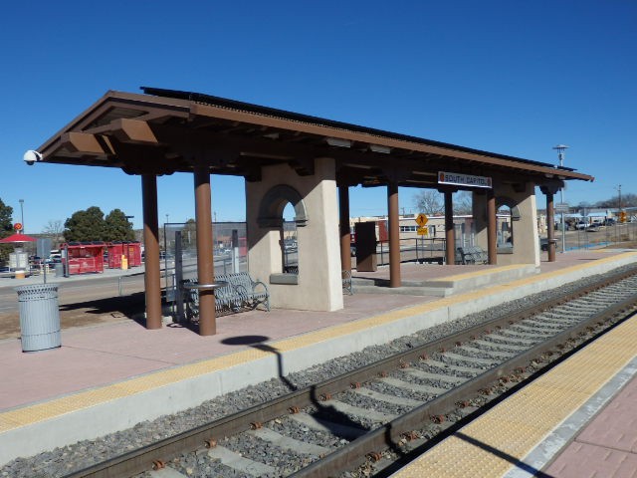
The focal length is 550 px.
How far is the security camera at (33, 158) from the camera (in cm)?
960.9
